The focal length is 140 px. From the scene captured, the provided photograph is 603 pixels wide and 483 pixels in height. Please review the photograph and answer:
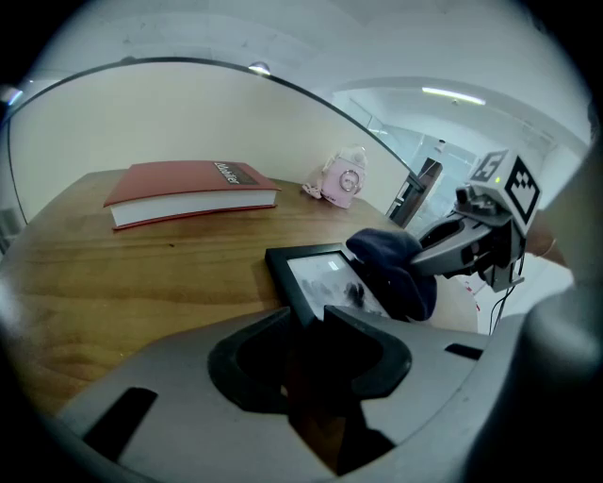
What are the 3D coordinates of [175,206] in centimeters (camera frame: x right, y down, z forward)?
(-16.0, -4.0, 14.0)

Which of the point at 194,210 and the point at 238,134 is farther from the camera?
the point at 238,134

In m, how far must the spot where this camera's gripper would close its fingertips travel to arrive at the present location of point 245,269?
0.07

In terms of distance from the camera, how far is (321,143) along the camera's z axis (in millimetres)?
393

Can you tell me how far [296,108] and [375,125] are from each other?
119.07 inches

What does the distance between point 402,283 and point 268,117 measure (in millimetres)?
433

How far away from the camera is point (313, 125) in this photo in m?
0.35

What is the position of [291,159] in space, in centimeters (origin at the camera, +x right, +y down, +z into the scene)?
(-3.6, -23.2, 39.0)

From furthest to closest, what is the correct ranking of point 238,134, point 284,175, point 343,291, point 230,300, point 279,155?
point 284,175 → point 279,155 → point 238,134 → point 343,291 → point 230,300

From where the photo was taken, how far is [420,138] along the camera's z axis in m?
1.96

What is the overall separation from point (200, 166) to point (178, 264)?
208mm

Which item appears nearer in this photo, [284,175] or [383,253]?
[383,253]

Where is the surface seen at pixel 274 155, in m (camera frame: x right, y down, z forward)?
(-0.081, -0.232, 0.361)

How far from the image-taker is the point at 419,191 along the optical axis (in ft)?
3.46

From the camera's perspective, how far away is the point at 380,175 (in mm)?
594

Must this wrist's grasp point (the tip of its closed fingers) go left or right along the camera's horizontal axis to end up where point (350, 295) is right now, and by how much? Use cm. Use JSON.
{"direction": "right", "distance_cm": 4.1}

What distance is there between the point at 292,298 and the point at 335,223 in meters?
0.22

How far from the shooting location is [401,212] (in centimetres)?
111.5

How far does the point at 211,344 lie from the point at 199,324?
0.05 m

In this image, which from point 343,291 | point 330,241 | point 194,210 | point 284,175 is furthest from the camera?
point 284,175

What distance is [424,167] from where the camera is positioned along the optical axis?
99.3 cm

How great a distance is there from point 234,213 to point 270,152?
251mm

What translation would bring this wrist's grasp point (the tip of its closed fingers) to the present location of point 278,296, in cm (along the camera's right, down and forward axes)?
(-3.1, 0.0, 1.1)

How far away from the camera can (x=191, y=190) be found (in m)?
0.14

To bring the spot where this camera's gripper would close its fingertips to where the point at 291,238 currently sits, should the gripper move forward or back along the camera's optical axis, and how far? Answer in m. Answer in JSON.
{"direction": "forward", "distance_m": 0.090}

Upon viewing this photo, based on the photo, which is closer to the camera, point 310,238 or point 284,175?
point 310,238

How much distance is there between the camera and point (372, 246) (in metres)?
0.15
